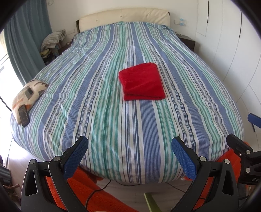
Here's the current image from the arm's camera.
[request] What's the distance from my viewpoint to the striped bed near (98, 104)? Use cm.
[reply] 42.7 centimetres.
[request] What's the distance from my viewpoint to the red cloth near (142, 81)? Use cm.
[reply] 44.4 centimetres.
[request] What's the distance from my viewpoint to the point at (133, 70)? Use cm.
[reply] 50.9 centimetres.
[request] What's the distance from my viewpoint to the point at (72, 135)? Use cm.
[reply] 34.1 centimetres.
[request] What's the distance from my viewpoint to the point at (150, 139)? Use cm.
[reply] 31.6 centimetres.
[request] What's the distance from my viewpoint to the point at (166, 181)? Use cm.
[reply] 31.5 centimetres.
